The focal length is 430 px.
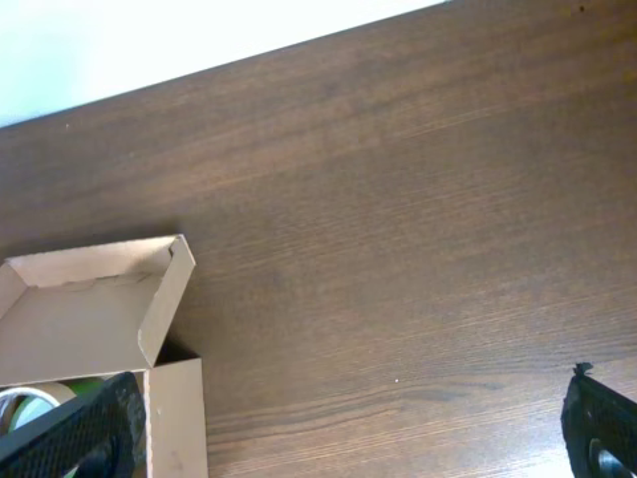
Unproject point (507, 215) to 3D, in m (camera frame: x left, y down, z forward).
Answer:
(-0.197, -0.024, 0.433)

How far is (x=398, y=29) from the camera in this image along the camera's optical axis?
489 mm

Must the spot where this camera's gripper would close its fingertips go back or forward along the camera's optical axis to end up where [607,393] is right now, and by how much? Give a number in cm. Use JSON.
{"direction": "back", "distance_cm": 1.8}

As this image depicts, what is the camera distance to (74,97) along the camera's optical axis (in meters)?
0.532

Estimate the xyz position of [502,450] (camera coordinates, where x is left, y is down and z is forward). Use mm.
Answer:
(-176, 203, 397)

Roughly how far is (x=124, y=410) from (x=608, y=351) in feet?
1.469

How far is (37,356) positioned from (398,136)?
0.408 meters

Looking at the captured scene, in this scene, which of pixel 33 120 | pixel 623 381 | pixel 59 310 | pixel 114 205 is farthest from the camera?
pixel 33 120

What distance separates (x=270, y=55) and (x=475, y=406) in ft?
1.466

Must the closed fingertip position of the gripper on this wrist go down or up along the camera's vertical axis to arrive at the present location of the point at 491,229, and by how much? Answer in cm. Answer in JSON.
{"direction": "up", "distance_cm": 4.5}

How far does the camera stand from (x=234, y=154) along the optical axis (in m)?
0.498

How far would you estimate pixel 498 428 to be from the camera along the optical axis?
40.1 cm

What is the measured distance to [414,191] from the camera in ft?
1.490

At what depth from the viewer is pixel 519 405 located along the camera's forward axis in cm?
40.1

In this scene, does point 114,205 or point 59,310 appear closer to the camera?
point 59,310

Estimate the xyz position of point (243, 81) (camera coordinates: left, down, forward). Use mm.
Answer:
(86, -184, 512)

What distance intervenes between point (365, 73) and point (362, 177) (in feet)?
0.404

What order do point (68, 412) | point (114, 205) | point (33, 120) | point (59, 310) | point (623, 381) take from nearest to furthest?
1. point (68, 412)
2. point (623, 381)
3. point (59, 310)
4. point (114, 205)
5. point (33, 120)

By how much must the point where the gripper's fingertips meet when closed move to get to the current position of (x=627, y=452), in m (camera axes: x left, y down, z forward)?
(-0.045, 0.002, -0.025)

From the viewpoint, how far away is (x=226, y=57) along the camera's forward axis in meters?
0.513

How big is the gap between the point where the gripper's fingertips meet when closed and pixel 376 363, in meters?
0.353

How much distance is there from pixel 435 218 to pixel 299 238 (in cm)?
14.7

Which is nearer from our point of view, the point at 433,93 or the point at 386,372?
the point at 386,372

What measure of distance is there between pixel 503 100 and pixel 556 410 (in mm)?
324

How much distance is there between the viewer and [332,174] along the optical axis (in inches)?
18.64

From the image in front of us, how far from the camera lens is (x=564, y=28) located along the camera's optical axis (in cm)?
45.5

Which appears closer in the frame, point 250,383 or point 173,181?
point 250,383
